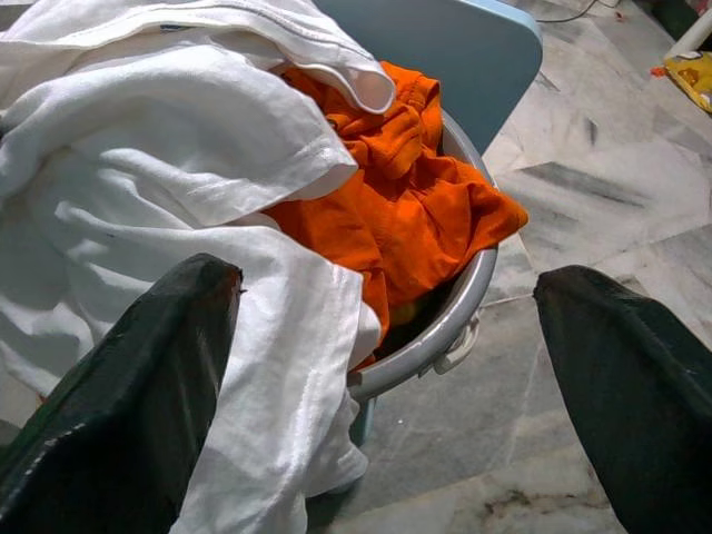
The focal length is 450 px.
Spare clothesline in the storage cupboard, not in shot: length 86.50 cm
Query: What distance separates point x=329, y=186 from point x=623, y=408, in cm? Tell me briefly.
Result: It comes to 19.0 cm.
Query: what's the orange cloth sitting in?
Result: The orange cloth is in a round container with a grey rim.
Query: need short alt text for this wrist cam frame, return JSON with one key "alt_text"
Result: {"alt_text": "Two dark gripper fingers above a grey-rimmed tub piled with white and orange cloth on a marble-look floor"}
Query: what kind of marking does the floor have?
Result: grey marble-like streaks
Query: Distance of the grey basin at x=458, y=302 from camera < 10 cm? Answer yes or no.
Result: no
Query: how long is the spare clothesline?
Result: 86.50 cm
